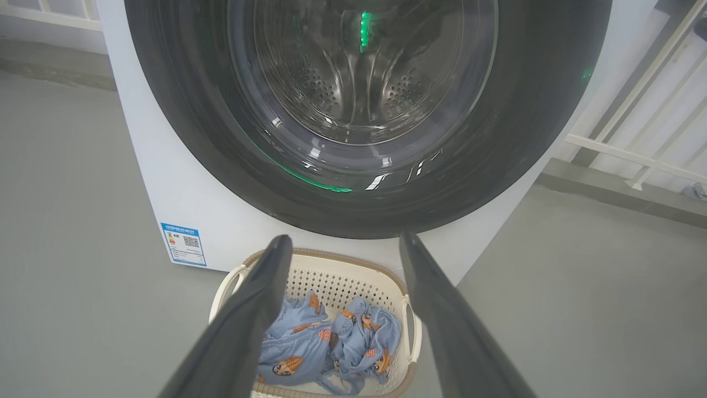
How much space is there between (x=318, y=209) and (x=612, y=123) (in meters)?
1.464

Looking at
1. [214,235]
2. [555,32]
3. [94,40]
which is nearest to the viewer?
[555,32]

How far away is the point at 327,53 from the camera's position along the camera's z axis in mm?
341

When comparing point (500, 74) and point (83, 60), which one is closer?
point (500, 74)

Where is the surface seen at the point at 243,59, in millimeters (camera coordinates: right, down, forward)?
(-129, -157, 319)

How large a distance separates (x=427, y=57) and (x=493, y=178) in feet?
0.555

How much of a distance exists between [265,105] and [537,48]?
0.312 metres

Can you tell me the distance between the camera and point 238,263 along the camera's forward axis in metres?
0.527

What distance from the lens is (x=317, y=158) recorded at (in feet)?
1.281

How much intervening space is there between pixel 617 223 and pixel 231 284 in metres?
1.431

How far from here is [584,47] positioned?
0.244 metres

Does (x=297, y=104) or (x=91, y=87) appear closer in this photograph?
(x=297, y=104)

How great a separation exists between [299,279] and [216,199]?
8.32 inches

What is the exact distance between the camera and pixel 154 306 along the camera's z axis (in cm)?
47.7

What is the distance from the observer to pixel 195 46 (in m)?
0.283

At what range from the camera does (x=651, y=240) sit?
3.362 feet

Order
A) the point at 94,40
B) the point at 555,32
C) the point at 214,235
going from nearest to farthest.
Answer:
the point at 555,32 → the point at 214,235 → the point at 94,40

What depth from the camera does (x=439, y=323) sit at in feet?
0.250

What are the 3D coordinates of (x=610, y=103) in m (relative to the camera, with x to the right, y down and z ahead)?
(1.111, -0.382, 1.125)

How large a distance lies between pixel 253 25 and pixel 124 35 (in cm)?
14.5

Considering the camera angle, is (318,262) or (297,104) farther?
(318,262)

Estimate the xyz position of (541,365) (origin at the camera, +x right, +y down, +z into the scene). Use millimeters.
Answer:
(386, 355, 540)

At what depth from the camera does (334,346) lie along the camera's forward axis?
0.437m
